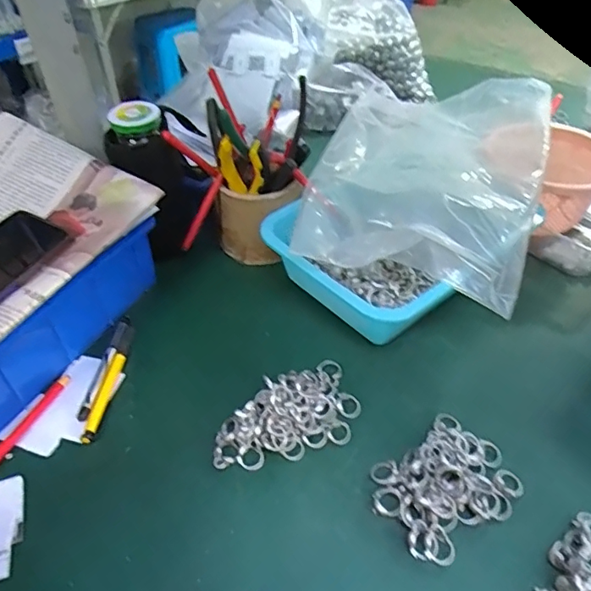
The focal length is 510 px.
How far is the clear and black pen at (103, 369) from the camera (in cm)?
48.0
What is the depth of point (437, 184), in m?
0.505
